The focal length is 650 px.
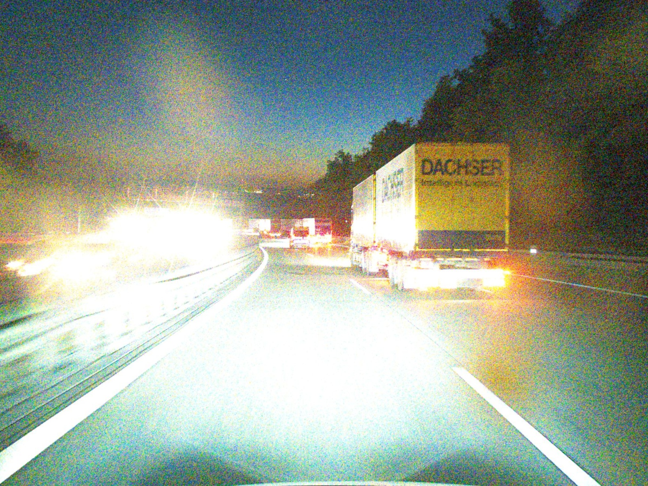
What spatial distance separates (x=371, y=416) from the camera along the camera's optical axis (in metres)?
5.77

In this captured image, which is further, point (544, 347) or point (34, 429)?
point (544, 347)

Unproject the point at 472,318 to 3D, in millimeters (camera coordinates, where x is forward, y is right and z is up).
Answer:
(12996, 2964, -1433)

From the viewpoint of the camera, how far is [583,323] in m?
12.1

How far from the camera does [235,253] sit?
82.6ft

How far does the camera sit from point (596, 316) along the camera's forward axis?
43.7 feet

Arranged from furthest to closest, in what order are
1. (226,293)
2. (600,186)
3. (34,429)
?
(600,186) → (226,293) → (34,429)

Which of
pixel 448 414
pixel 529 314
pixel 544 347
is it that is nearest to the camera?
pixel 448 414

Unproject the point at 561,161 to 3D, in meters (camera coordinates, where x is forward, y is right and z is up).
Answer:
(43.56, 15.90, 5.21)

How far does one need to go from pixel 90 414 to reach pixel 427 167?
1180 centimetres

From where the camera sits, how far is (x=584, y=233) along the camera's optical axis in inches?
1480

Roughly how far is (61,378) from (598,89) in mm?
45562

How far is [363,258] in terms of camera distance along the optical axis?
3032 centimetres

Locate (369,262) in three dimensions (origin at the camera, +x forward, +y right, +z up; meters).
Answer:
(28.86, 1.99, -0.82)

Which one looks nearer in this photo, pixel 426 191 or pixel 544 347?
pixel 544 347

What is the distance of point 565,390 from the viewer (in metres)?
6.75

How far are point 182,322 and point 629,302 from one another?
1113 centimetres

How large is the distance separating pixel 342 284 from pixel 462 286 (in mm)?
7035

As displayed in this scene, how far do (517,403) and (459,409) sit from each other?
26.4 inches

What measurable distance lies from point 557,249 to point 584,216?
339 cm

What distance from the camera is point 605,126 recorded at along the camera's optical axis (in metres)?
41.9

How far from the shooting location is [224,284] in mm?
22728

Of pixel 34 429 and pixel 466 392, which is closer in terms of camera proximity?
pixel 34 429
